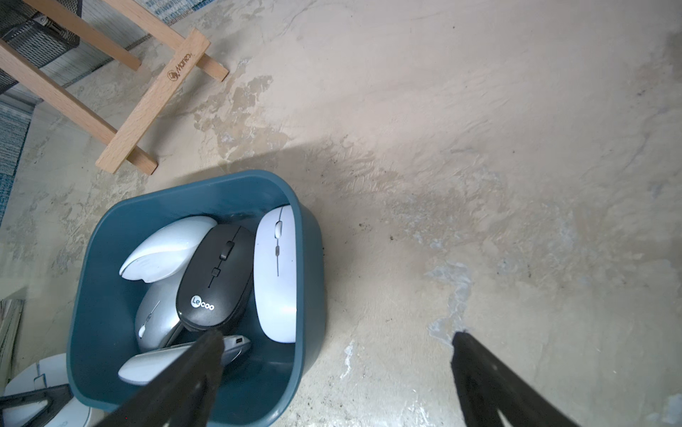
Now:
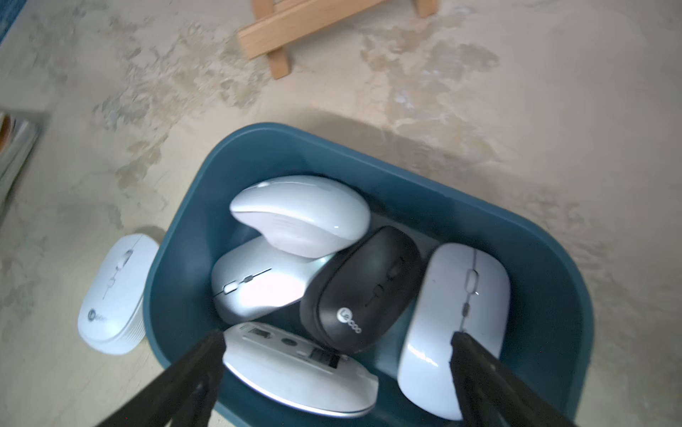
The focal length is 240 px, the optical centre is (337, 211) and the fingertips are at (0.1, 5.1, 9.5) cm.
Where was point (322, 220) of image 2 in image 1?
[167, 245]
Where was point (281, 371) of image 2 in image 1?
[155, 362]
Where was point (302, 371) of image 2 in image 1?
[171, 354]
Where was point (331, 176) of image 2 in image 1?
[184, 216]
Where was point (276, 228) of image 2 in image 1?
[145, 269]
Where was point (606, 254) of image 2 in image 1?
[375, 156]
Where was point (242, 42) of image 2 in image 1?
[100, 166]
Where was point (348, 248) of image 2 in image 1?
[193, 254]
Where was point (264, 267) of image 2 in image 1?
[156, 303]
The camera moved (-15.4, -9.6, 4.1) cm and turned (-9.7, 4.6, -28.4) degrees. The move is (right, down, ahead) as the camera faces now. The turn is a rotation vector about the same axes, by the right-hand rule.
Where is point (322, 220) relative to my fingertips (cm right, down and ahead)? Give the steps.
In image 1: (167, 245)
Lens distortion: small
Without the rotation = (167, 245) rotated by (9.7, -4.6, 28.4) degrees = (148, 110)
Shift in x = 148 − 322 = -174 px
Pixels from centre = 148 − 337 = -189 px
Depth = (focal length × move right − pixels from centre × move ahead) / shift = (240 × (-15.4) − (-189) × 4.1) / (-174) = (-3696 − (-774.9)) / (-174) = -2921.1 / (-174) = 16.8 cm
Right of the camera = (x − centre x) × depth / focal length = (322 − 337) × 16.8 / 240 = -1.1 cm
Down from the camera = (y − centre y) × depth / focal length = (220 − 211) × 16.8 / 240 = 0.6 cm
From the fingertips = (right, down, depth) − fingertips = (-1.1, 0.6, 16.8) − (0.1, 5.1, 9.5) = (-1.2, -4.5, 7.3) cm
Between the fingers? no
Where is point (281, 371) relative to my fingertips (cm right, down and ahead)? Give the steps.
In image 1: (155, 362)
Lens distortion: small
Without the rotation = (155, 362) rotated by (9.7, -4.6, 28.4) degrees = (92, 214)
Shift in x = 92 − 281 = -189 px
Pixels from centre = 92 − 337 = -245 px
Depth = (focal length × move right − pixels from centre × move ahead) / shift = (240 × (-15.4) − (-245) × 4.1) / (-189) = (-3696 − (-1004.5)) / (-189) = -2691.5 / (-189) = 14.2 cm
Right of the camera ≈ -3.3 cm
Down from the camera ≈ 8.8 cm
From the fingertips = (right, down, depth) − fingertips = (-3.3, 8.8, 14.2) − (0.1, 5.1, 9.5) = (-3.4, 3.7, 4.7) cm
Between the fingers? no
